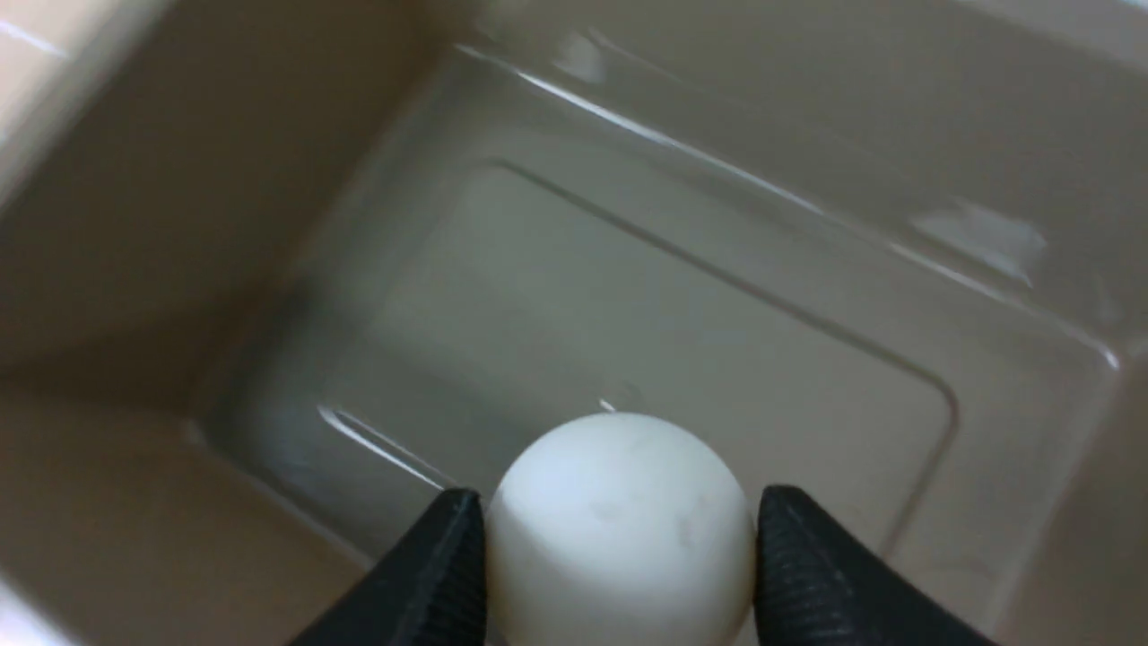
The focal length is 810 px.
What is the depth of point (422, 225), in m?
0.275
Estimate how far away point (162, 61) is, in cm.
21.3
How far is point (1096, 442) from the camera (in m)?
0.223
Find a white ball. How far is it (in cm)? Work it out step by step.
Location: (620, 523)
Endpoints: (486, 529), (753, 529)
Span in the image = 753 - 486 = 267 px
Actual span: about 3.7 cm
Distance = focal length * actual span / span in the image = 810 * 3.7 / 267 = 11.2 cm
